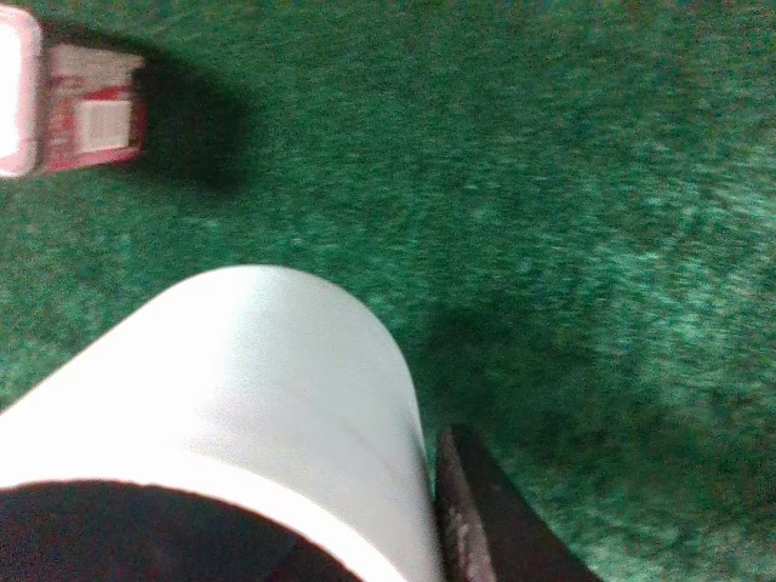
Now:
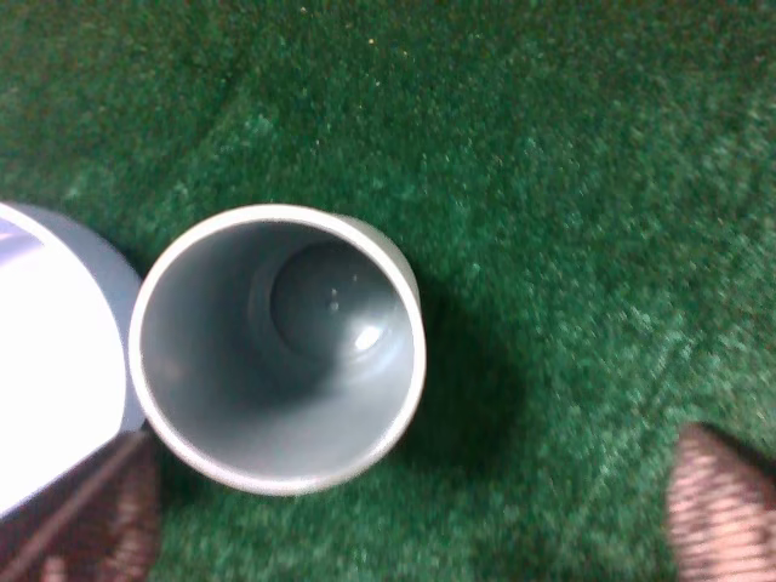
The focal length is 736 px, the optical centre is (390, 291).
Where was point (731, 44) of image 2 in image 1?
[580, 297]
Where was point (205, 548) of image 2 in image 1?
out of view
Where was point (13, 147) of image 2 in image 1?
out of view
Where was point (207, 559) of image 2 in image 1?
out of view
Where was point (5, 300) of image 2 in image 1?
out of view
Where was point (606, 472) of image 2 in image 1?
out of view
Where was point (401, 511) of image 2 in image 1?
out of view
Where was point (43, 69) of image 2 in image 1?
out of view
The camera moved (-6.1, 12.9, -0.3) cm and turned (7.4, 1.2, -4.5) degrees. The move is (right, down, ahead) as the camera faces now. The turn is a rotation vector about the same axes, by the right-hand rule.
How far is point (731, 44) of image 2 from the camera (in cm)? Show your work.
In image 1: (580, 297)
Lens distortion: small
With the camera's turn undone = (580, 297) rotated by (-7.4, -1.2, 4.5) degrees = (561, 407)
Parallax in y = 407 - 44 = 363 px
Pixels from centre = 407 - 291 = 116 px
Depth = (focal length * move down - pixels from centre * move ahead) / parallax = (736 * 12.9 - 116 * (-0.3)) / 363 = (9494.4 - (-34.8)) / 363 = 9529.2 / 363 = 26.3 cm
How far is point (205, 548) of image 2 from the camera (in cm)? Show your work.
In image 1: out of view, so can't triangulate
Estimated depth: about 29.6 cm
